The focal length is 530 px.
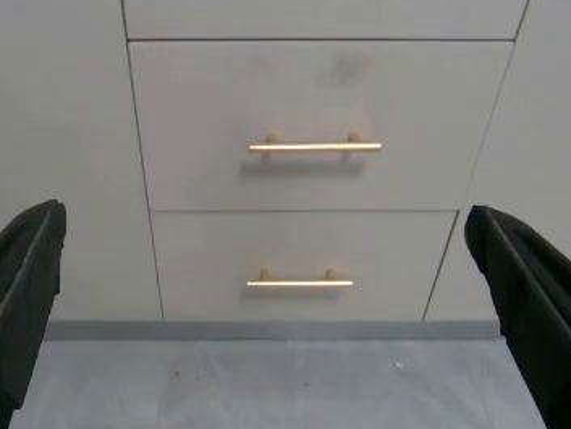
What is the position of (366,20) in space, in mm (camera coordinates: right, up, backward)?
(80, 197, -554)

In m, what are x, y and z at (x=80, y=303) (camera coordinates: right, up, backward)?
(-0.325, -0.141, -0.799)

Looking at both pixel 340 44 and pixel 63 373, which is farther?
pixel 63 373

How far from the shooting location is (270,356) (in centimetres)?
83.6

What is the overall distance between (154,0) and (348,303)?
53.7 centimetres

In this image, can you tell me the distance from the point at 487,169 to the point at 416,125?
122 millimetres

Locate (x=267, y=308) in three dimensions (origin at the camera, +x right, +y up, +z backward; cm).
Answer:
(-3.1, -15.2, -84.9)

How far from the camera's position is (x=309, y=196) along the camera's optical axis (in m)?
0.694

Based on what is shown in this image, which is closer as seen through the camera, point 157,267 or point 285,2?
point 285,2

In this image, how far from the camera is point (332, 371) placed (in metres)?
0.826

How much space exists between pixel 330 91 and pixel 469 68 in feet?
0.496

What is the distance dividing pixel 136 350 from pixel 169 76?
1.520 feet

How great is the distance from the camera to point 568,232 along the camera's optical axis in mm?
779

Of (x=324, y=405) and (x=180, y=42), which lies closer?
(x=180, y=42)

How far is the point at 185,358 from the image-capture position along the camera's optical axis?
0.821 metres

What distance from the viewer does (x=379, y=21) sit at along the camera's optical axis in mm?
557

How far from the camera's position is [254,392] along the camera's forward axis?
0.789 m

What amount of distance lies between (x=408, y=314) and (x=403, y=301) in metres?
0.040

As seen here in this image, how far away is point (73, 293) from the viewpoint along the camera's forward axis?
77.0cm

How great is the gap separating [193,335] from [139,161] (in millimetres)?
349

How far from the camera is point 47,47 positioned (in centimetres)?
53.0
